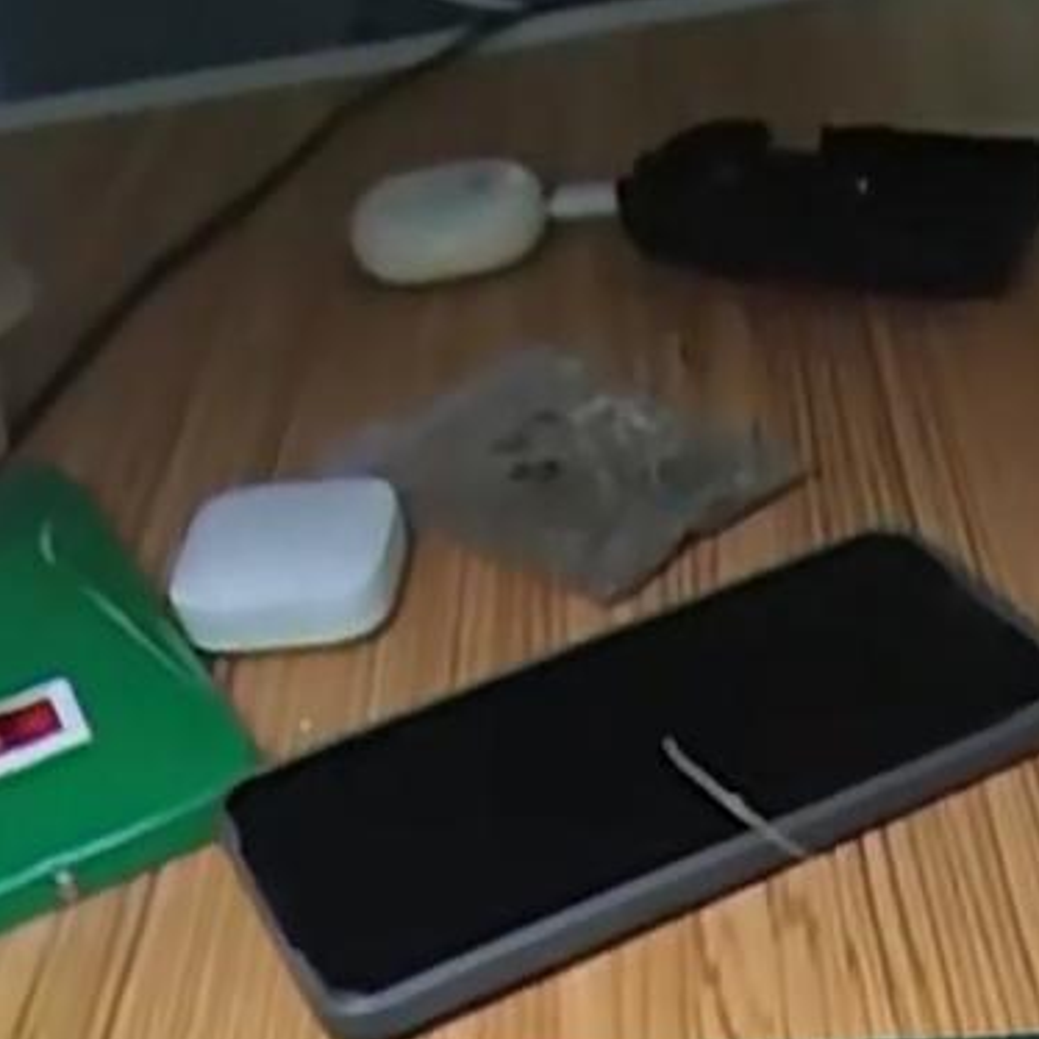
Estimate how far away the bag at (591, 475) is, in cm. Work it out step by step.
Opposite edges: (324, 466), (801, 475)
True size ≈ 11.6 cm
Size in pixels = sqrt((801 - 324)^2 + (475 - 466)^2) = 477 px
Focal length ≈ 2040 px
Distance = focal length * true size / size in pixels = 2040 * 11.6 / 477 = 49.6 cm
